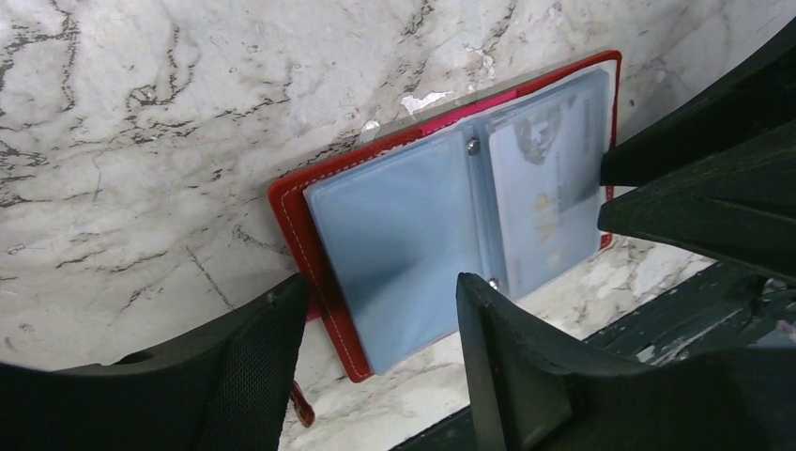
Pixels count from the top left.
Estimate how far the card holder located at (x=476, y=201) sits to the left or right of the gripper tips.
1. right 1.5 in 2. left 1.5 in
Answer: 1
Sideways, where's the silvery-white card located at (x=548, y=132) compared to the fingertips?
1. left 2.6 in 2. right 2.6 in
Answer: 2
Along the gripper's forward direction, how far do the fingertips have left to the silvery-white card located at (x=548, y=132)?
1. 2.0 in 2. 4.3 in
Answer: 1
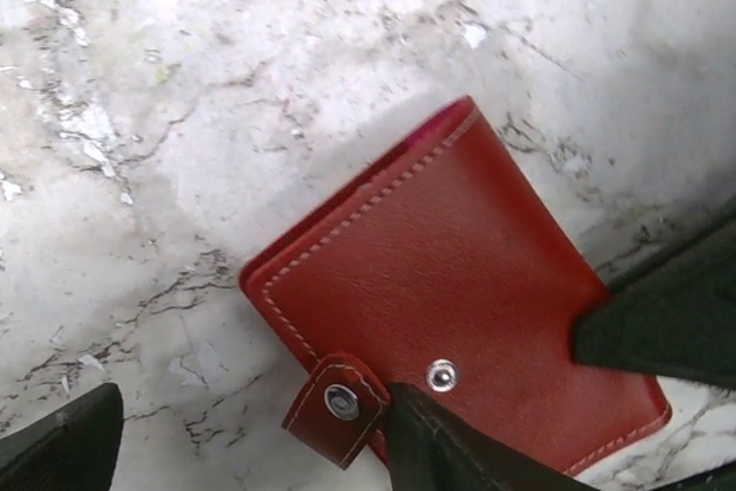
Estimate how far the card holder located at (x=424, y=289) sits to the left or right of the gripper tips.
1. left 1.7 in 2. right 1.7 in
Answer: 2
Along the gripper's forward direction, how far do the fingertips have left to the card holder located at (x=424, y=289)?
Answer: 0.8 in
